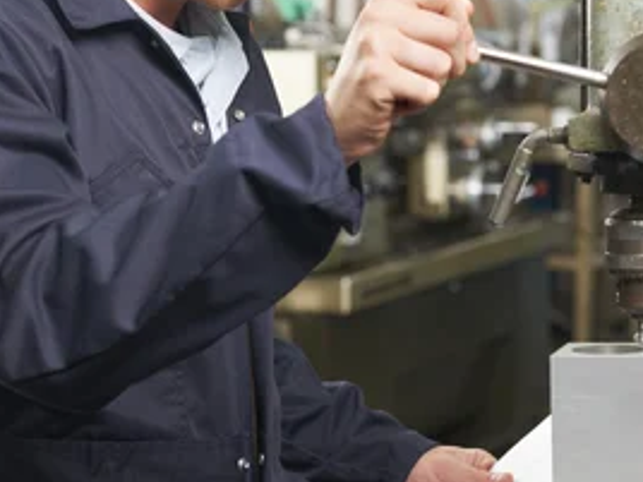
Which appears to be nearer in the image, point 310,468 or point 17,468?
point 17,468

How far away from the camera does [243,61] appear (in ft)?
4.78

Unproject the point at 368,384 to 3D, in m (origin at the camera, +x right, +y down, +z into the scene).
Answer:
(0.10, 0.31, 4.09)

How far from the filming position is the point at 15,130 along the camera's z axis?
3.61 feet

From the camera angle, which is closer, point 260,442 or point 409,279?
point 260,442

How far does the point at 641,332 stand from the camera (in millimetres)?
1082

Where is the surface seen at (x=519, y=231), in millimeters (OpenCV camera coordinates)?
(495, -23, 4720)

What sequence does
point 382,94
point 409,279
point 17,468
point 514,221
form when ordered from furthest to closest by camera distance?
point 514,221 → point 409,279 → point 17,468 → point 382,94

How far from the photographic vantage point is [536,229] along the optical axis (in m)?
4.84

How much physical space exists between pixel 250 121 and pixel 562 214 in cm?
414

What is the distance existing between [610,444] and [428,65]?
0.75ft

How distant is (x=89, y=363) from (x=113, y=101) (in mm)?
266

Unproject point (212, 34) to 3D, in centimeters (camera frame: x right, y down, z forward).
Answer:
(-8, -16, 144)

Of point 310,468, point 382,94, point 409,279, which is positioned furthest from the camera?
point 409,279

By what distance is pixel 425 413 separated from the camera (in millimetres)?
4458

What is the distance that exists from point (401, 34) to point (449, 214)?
3485 millimetres

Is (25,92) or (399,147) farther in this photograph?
(399,147)

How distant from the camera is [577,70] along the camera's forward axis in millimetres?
1012

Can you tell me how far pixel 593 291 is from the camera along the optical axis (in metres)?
5.93

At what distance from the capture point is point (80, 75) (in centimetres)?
125

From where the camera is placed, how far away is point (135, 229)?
1.04m

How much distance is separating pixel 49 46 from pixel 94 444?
0.26 m

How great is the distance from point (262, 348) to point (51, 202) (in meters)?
0.32
